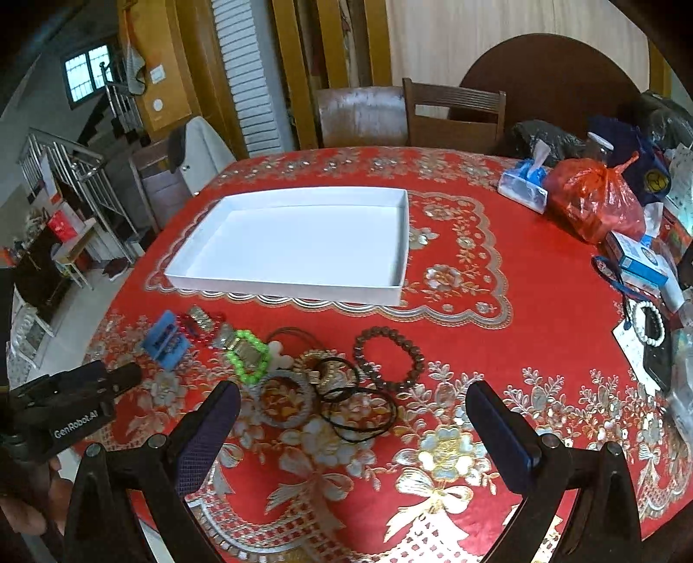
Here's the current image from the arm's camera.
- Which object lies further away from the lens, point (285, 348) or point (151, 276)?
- Farther: point (151, 276)
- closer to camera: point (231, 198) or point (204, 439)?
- Point (204, 439) is closer.
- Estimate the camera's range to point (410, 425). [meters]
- Approximately 0.215 m.
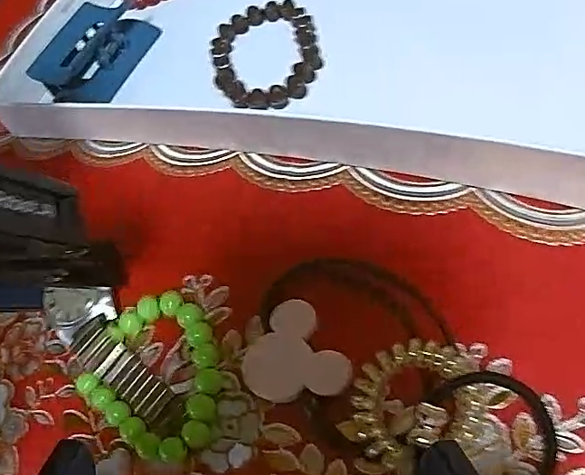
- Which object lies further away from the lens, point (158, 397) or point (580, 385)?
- Farther: point (158, 397)
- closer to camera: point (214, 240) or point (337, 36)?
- Point (214, 240) is closer.
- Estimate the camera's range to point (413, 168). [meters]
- Approximately 0.207 m.
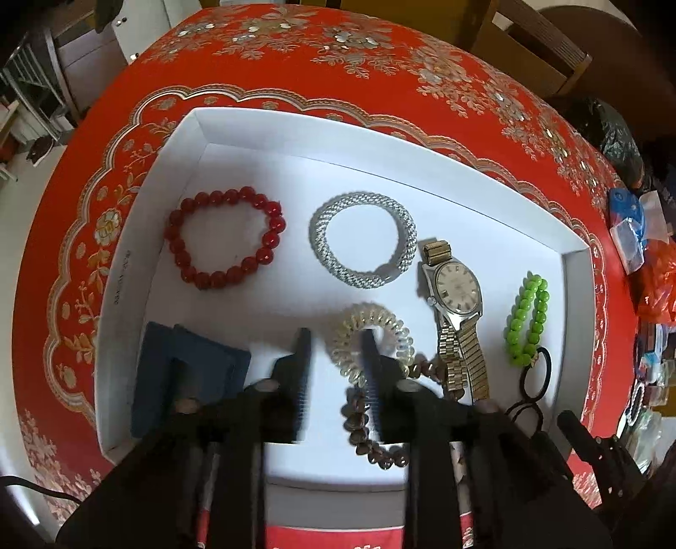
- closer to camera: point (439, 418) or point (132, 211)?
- Point (439, 418) is closer.
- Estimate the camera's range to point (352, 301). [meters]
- Approximately 0.139 m.
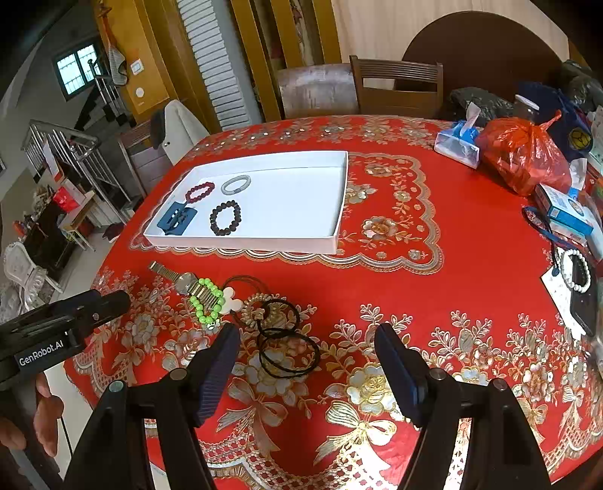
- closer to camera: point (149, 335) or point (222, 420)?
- Point (222, 420) is closer.
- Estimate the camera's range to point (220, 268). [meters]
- Approximately 0.305 m.
